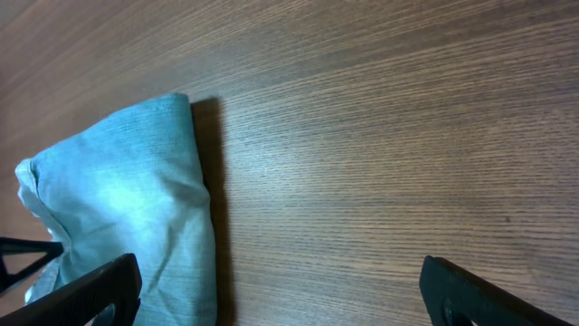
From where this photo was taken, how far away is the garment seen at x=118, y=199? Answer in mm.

approx. 288 mm

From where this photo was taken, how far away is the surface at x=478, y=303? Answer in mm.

approx. 69 mm

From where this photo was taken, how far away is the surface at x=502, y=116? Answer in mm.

approx. 169 mm

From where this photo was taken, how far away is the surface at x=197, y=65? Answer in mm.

approx. 283 mm

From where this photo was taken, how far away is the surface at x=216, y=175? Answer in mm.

approx. 275 mm

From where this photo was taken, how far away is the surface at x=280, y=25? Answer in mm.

approx. 238 mm

